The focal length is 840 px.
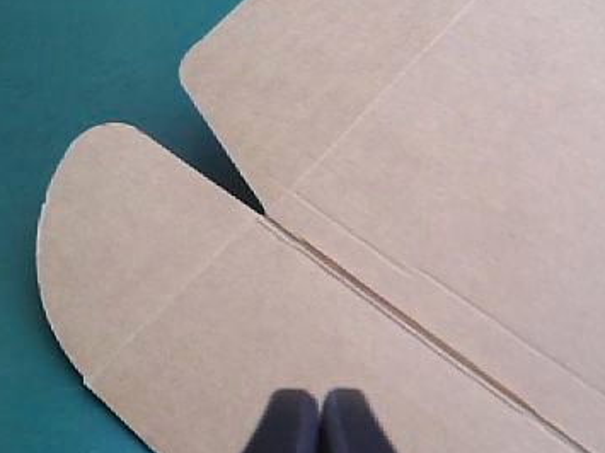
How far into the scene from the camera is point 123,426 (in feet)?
1.036

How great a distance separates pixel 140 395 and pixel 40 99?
0.639 ft

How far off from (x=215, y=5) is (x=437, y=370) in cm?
30.4

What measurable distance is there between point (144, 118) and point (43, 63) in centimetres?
7.2

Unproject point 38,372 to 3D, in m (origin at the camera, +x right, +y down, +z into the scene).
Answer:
(-0.102, 0.056, 0.328)

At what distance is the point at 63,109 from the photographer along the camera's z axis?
1.432ft

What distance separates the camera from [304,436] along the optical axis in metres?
0.101

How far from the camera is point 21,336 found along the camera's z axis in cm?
33.8

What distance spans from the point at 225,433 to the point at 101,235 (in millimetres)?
104

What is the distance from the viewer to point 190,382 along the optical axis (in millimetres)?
316

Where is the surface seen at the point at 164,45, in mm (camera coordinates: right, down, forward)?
(-79, -104, 485)

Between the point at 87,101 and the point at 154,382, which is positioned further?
the point at 87,101

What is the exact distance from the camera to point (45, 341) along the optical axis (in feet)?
1.109

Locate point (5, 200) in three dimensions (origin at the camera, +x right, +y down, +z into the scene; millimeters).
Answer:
(-136, -12, 390)

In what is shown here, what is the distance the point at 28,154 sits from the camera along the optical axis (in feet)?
1.350

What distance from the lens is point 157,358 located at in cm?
32.4

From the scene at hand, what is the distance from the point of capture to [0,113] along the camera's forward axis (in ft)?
1.417

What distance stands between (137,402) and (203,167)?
138mm

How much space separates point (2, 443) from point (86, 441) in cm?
2.9

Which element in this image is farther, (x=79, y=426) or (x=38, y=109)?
(x=38, y=109)
